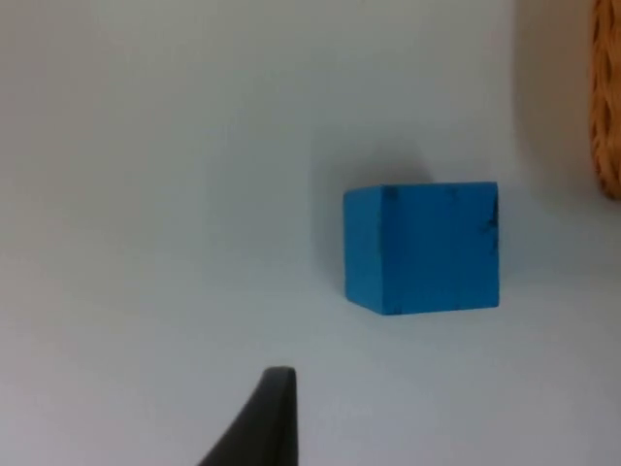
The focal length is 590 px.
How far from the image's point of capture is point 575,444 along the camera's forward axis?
0.300 metres

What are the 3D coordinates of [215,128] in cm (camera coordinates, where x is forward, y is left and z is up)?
(25.6, 4.2, 4.9)

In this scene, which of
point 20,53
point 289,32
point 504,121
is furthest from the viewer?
point 504,121

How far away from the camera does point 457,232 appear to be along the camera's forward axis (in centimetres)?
23.0

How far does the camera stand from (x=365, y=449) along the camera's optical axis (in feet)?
0.895

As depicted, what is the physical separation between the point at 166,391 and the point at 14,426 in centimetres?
5.9

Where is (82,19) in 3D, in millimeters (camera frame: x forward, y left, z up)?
(244, 94, 91)

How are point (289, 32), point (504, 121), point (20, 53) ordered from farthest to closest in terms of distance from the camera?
point (504, 121) > point (289, 32) > point (20, 53)

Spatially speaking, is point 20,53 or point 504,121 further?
point 504,121

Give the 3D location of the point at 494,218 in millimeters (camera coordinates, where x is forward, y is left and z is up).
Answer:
(233, -70, 10)

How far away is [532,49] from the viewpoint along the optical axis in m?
0.291

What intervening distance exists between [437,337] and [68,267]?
16.6cm

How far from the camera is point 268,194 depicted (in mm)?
261

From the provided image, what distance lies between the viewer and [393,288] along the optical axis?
0.224 m

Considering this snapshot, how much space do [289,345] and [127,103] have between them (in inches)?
4.86

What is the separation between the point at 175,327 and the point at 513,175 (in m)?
0.174

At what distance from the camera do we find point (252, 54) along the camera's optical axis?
10.22 inches

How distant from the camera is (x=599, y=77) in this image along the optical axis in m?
0.280

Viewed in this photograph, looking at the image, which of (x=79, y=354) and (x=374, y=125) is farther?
(x=374, y=125)

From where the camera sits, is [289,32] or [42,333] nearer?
[42,333]

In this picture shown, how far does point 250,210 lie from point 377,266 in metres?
0.066

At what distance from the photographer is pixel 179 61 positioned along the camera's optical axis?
0.828 ft

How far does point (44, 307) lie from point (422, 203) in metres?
0.155
